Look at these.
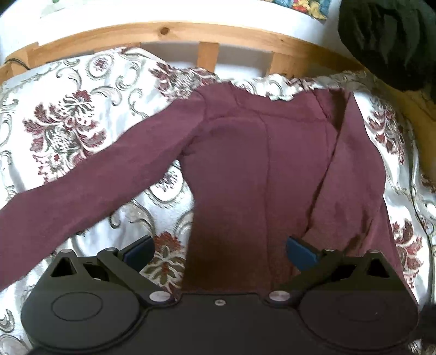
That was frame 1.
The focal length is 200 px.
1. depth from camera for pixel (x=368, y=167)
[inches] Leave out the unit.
12.6
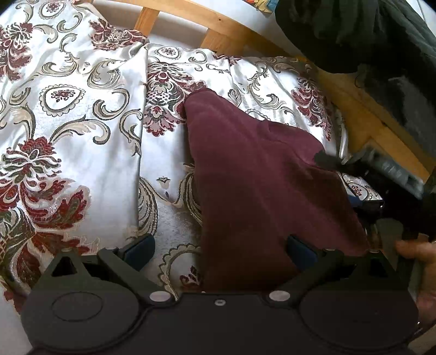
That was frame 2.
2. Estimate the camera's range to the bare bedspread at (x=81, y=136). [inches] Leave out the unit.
7.0
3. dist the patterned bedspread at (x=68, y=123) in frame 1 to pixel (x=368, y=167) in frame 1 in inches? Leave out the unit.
21.9
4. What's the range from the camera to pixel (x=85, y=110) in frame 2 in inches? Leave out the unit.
7.7
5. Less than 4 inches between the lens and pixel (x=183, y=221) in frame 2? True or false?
false
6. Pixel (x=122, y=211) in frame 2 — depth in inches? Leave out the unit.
5.8
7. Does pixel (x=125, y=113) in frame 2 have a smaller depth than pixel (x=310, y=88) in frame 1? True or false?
true
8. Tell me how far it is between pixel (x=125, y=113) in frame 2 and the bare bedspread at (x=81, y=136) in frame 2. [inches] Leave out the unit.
2.6
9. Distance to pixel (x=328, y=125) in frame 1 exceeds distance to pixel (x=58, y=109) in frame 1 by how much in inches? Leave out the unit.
4.2
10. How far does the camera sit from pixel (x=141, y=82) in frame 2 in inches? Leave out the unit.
10.1
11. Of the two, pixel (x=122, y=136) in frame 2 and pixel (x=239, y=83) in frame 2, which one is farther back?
pixel (x=239, y=83) in frame 2
